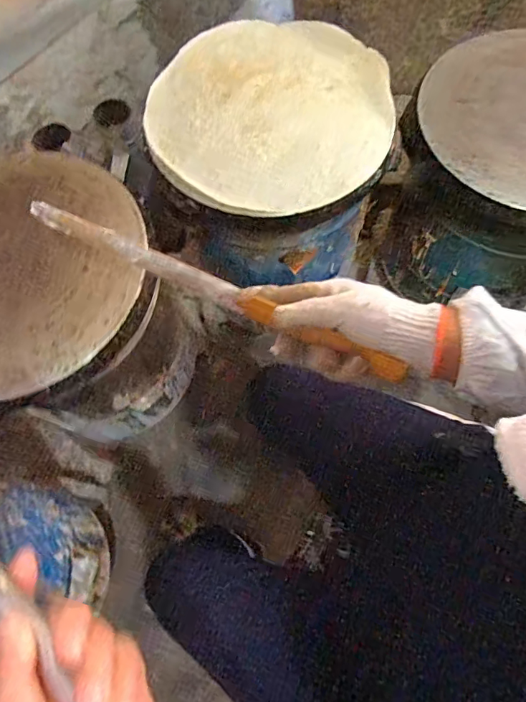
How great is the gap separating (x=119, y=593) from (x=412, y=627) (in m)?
0.701

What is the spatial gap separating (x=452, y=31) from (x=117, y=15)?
822 mm

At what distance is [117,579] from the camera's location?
1089 mm

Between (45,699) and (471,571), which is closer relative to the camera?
(45,699)

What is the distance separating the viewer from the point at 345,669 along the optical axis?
620 mm

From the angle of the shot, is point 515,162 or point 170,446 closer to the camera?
point 515,162

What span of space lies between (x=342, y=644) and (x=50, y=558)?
45.7cm

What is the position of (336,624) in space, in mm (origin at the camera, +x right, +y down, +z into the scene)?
(104, 387, 663)

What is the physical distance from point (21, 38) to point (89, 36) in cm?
16.2

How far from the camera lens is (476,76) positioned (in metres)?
0.772

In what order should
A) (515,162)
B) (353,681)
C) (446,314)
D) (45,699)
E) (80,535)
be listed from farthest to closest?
(80,535) → (515,162) → (353,681) → (446,314) → (45,699)

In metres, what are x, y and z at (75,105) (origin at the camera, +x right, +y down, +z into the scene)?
(-0.505, -0.661, 1.261)

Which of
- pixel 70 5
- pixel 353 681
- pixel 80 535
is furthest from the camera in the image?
pixel 70 5

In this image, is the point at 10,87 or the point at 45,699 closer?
the point at 45,699

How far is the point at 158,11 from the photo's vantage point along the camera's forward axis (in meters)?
1.207

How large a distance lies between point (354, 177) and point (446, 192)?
0.540 feet

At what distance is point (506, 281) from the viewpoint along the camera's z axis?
880mm

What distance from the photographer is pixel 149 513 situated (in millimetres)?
1167

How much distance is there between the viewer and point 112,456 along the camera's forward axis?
121.1cm

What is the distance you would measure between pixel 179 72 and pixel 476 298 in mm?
651

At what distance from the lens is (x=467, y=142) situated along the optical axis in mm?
731

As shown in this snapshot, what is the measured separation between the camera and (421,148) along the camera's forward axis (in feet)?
2.544

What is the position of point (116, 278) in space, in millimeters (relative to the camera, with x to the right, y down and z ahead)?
(-198, -97, 633)
